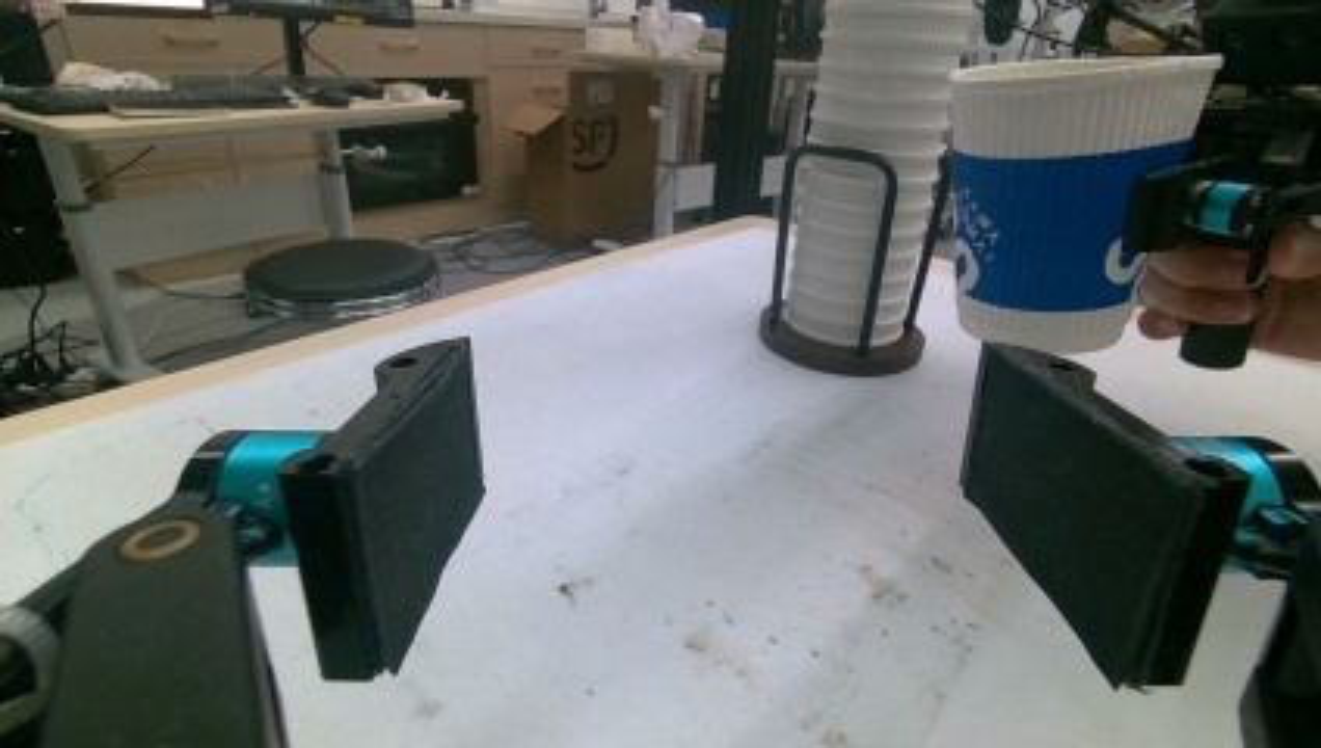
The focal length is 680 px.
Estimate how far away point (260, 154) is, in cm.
197.4
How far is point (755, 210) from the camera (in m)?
1.594
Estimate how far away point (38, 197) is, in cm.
194.0
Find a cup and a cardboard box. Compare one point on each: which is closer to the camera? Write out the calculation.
Cup: pixel (1070, 126), depth ≈ 20.2 cm
Cardboard box: pixel (590, 148), depth ≈ 266.3 cm
Depths: 20.2 < 266.3
Answer: cup
